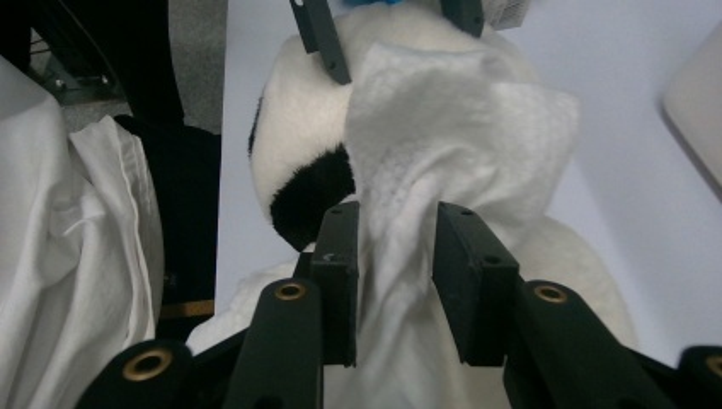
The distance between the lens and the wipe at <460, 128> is 9.7 cm.
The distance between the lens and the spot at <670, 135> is 27.9 cm.
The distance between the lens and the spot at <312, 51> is 15.2 cm.
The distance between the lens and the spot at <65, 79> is 128.0 cm.
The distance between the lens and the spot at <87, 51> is 122.1 cm.
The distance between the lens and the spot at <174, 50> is 133.2 cm.
